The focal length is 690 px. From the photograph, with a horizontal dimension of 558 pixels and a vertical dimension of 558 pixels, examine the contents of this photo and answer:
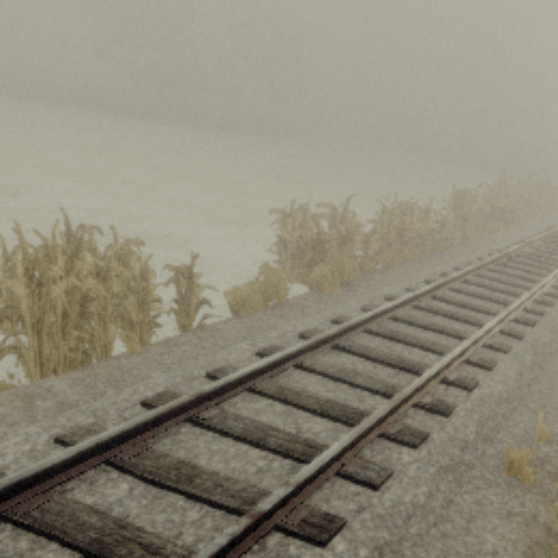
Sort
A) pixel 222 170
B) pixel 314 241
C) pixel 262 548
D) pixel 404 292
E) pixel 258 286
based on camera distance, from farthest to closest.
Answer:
pixel 222 170 → pixel 314 241 → pixel 404 292 → pixel 258 286 → pixel 262 548

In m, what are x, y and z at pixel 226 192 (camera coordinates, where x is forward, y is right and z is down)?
(27.15, -1.64, -2.98)

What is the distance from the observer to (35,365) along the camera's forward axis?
8735mm

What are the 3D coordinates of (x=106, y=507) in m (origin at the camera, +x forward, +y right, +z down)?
(5.25, -1.23, 1.70)

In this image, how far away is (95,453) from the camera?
5.76 meters

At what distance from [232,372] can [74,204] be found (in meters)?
13.5

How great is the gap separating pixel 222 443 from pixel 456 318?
6.09 metres

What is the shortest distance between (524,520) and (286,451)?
228cm

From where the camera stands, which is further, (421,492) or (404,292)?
(404,292)

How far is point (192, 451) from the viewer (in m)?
6.16

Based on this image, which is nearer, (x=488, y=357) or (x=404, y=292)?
(x=488, y=357)

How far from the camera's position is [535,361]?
32.7 ft

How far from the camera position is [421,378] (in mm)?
7851

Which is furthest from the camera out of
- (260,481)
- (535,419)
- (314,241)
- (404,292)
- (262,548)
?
(314,241)

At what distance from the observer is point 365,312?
1105 centimetres

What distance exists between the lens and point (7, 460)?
5800mm

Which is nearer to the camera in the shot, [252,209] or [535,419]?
[535,419]

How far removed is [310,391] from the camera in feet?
24.8

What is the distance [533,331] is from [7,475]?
28.4 feet
